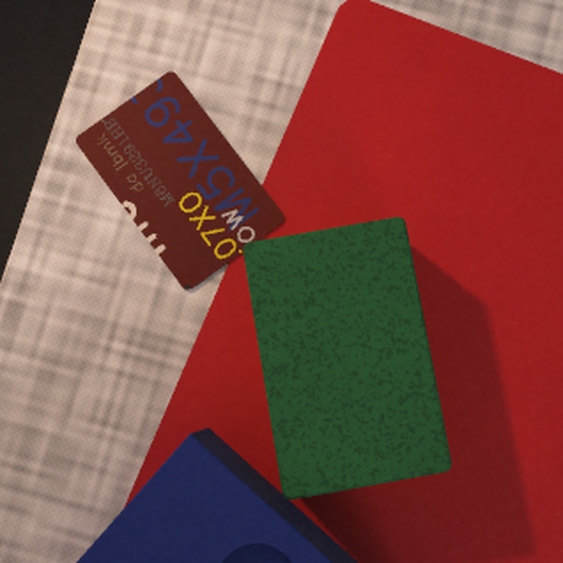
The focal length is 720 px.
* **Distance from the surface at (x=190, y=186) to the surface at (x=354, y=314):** 9.7cm
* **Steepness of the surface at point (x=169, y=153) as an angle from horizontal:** 0°
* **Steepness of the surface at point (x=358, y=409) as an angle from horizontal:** 0°
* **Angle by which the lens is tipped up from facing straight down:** 9°
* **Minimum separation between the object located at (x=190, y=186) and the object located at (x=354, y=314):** 0.5cm
